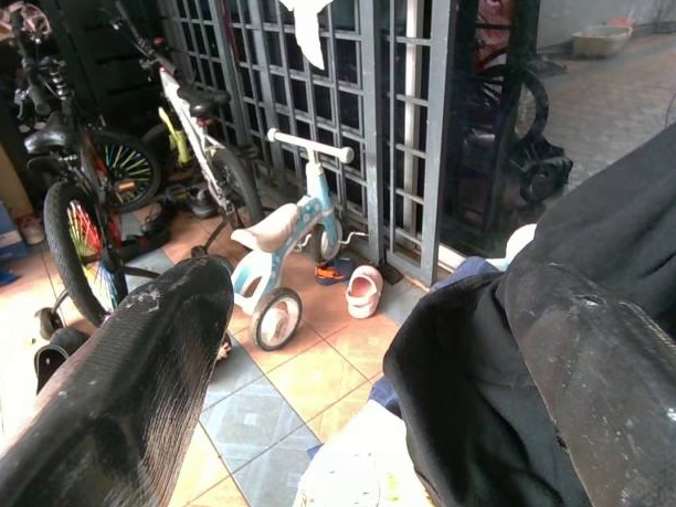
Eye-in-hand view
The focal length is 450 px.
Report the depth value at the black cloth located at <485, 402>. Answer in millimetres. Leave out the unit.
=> 225
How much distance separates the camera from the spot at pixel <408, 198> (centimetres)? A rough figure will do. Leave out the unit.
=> 126
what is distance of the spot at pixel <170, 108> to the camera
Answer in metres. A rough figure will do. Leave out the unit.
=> 1.72
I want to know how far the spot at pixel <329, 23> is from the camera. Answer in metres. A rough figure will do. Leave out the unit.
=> 1.19
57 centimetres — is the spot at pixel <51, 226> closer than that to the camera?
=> No.
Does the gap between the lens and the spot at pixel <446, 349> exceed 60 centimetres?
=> No.
